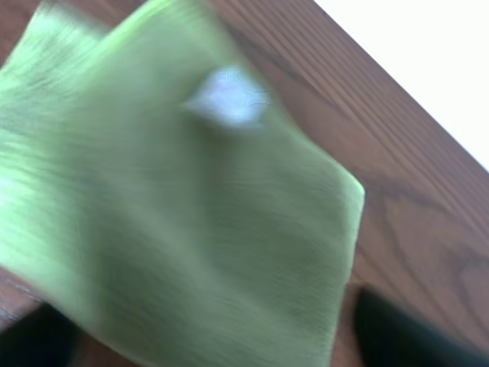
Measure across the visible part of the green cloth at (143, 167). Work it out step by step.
Actual span ≈ 21.4 cm
Endpoints: (2, 68), (339, 304)
Span in the image = sqrt((339 - 2)^2 + (304 - 68)^2) = 411 px
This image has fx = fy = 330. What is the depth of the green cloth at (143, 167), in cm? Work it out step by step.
Distance from the camera = focal length * actual span / span in the image = 330 * 21.4 / 411 = 17.2 cm
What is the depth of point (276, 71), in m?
0.216
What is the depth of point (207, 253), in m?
0.167
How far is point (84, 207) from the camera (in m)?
0.148
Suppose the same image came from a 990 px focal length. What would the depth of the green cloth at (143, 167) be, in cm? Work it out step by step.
Distance from the camera = focal length * actual span / span in the image = 990 * 21.4 / 411 = 51.5 cm
